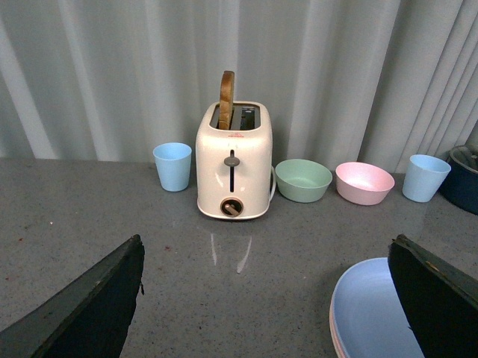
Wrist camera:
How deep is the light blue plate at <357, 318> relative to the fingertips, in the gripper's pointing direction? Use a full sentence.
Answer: For the fingertips to be even with the light blue plate at <357, 318>, the arm must advance 0.164 meters.
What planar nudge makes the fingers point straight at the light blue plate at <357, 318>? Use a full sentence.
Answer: Aligning the claw with the light blue plate at <357, 318> in the gripper's frame takes 0.144 meters to the right and 0.271 meters down.
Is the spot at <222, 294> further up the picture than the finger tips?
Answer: No.
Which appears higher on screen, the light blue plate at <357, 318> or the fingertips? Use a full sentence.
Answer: In the picture, the fingertips appear higher than the light blue plate at <357, 318>.
